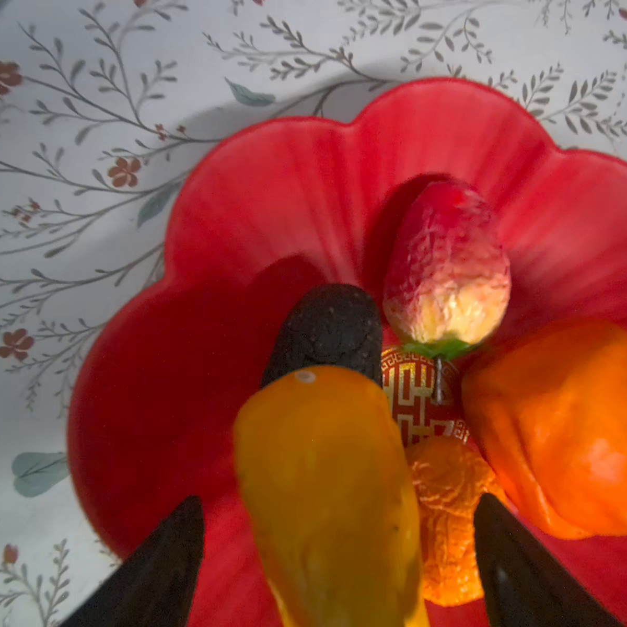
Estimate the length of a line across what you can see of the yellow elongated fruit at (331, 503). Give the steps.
Physical size: about 4.0 cm
Edge pixels: (249, 519), (414, 488)
Size in pixels = sqrt((414 - 249)^2 + (519 - 488)^2) = 168 px
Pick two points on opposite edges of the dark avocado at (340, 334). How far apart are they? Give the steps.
Physical size: about 4.0 cm
Edge pixels: (277, 336), (383, 334)
Size in pixels = sqrt((383 - 277)^2 + (336 - 334)^2) = 106 px
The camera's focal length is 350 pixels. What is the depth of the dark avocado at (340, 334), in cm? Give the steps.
Depth = focal length * physical size / size in pixels = 350 * 4.0 / 106 = 13.2 cm
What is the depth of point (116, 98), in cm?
17.9
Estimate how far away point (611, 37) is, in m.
0.218
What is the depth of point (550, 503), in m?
0.124
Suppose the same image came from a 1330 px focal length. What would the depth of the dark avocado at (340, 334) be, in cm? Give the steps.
Depth = focal length * physical size / size in pixels = 1330 * 4.0 / 106 = 50.2 cm
